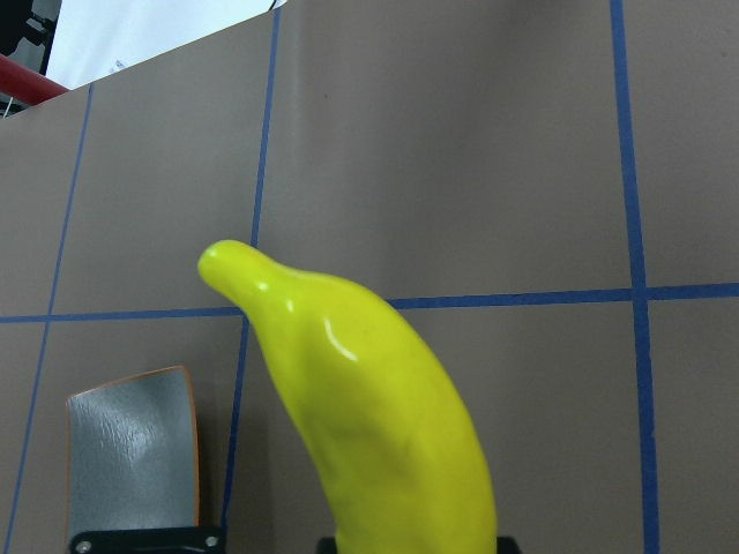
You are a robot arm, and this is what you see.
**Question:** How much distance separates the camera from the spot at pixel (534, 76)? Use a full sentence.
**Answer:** The spot at pixel (534, 76) lies at roughly 50.3 centimeters from the camera.

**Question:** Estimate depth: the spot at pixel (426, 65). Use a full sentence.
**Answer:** The distance from the camera to the spot at pixel (426, 65) is 57.4 centimeters.

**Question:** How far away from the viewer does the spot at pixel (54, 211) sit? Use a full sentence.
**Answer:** The distance from the camera to the spot at pixel (54, 211) is 87.0 centimeters.

